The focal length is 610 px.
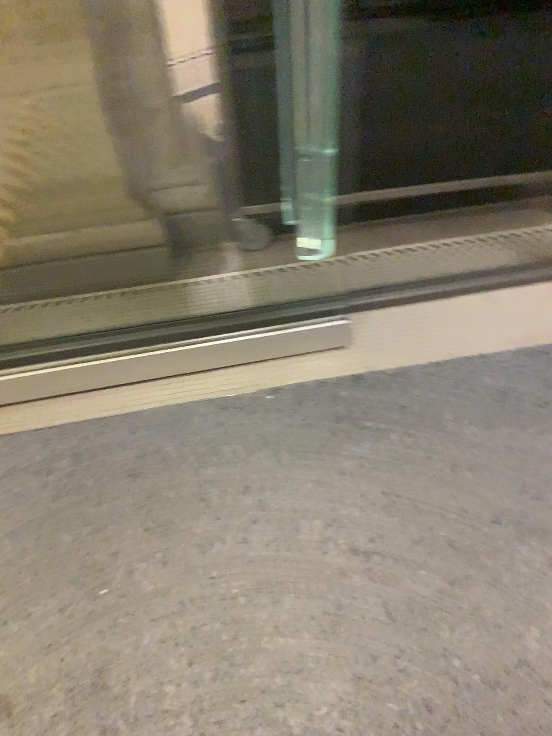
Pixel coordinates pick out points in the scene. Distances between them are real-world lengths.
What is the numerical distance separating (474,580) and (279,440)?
0.59 m

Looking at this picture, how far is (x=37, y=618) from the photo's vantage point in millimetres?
1336

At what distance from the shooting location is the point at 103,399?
177 centimetres

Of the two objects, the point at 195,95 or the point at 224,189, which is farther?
the point at 224,189

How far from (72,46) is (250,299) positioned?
0.91 metres

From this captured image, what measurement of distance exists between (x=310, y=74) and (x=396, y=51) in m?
0.26

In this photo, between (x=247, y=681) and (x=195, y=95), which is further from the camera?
(x=195, y=95)

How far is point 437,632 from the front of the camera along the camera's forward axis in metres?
1.26

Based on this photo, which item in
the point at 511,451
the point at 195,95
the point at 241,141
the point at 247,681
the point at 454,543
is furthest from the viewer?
the point at 241,141

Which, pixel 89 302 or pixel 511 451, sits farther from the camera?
pixel 89 302

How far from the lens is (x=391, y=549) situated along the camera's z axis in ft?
4.61

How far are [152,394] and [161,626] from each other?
674mm

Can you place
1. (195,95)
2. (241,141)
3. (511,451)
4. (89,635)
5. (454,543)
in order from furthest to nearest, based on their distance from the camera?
(241,141)
(195,95)
(511,451)
(454,543)
(89,635)

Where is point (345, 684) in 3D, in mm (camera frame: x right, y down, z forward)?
(140, 644, 1209)

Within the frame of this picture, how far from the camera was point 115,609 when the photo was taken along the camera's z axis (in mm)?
1339

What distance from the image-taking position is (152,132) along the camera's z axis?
1914mm

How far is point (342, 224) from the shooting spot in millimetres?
2340

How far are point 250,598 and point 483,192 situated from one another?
5.30 feet

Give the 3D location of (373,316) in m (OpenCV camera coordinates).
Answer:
(0.31, -0.14, 1.93)

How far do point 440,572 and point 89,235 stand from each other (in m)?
1.51

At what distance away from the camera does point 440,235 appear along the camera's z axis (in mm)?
2270

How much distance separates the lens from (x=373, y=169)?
2074 millimetres

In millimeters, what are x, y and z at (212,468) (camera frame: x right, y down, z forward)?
(-161, 282, 1583)
